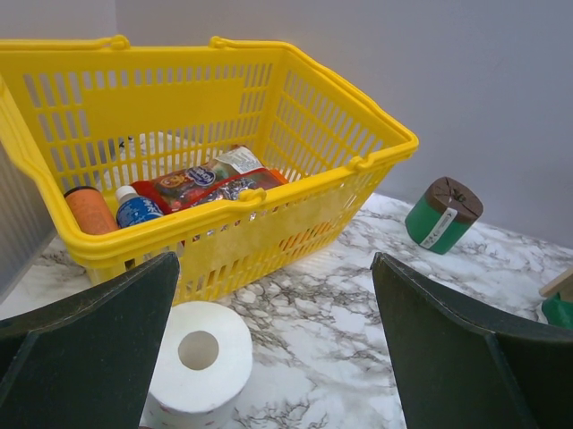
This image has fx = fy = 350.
1. Is the gripper positioned left of the yellow basket seen at (76, 97)? Return a boolean.
False
2. The white paper towel roll stays put; if you carried the yellow basket seen at (76, 97) there, would you move it right or left across the image?
Right
3. Does pushing the gripper 9 cm ahead make its fingertips overshoot the white paper towel roll? Return a boolean.
True
4. in the photo, does the yellow basket seen at (76, 97) have to go down or up to get to the white paper towel roll?
Down
